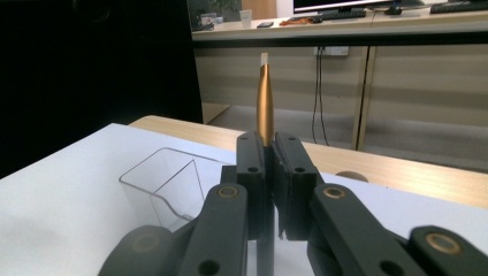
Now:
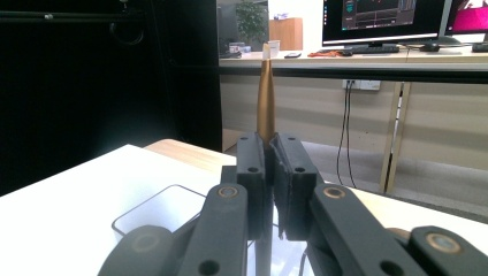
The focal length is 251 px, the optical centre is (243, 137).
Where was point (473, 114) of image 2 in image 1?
[430, 73]
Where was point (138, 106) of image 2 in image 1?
[114, 86]
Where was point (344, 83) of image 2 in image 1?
[315, 50]
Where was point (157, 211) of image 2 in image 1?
[156, 169]
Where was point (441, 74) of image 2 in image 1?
[399, 37]
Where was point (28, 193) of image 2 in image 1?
[28, 175]
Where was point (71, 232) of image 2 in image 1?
[79, 201]
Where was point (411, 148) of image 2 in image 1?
[378, 108]
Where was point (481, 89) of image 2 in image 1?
[436, 49]
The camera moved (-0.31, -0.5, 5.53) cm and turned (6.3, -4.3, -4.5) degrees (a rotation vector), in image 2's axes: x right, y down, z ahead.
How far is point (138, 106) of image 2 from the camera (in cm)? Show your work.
Same point in image 1: (114, 86)
Lens distortion: small
Corrected for the turn = (114, 86) rotated by (-6.3, 4.3, 4.5) degrees = (142, 107)
Parallax in x = 142 − 138 = 4 px, too small to triangulate
Estimated depth ≈ 143.3 cm
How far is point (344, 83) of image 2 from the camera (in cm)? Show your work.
Same point in image 1: (315, 50)
Lens distortion: small
Corrected for the turn = (315, 50) rotated by (-6.3, 4.3, 4.5) degrees = (339, 85)
Parallax in x = 339 − 344 = -5 px, too small to triangulate
Estimated depth ≈ 125.9 cm
